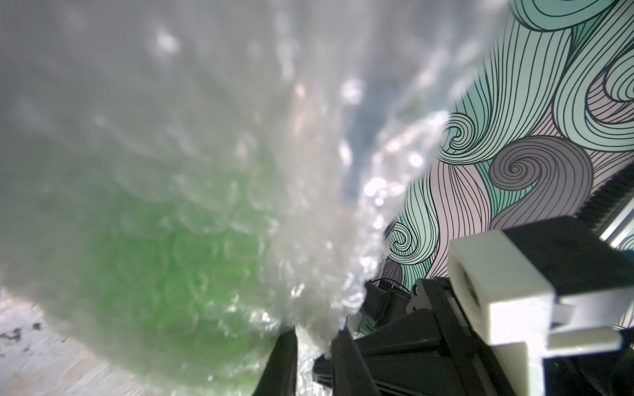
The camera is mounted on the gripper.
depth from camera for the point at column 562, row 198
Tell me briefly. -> The depth is 469 millimeters.
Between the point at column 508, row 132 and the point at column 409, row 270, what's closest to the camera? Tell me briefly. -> Going with the point at column 508, row 132.
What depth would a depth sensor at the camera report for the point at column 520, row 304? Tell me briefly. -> About 77 millimeters from the camera.
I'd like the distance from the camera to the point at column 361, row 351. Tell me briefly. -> Roughly 145 millimeters.
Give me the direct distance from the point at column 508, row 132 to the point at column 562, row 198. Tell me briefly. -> Just about 171 millimeters.
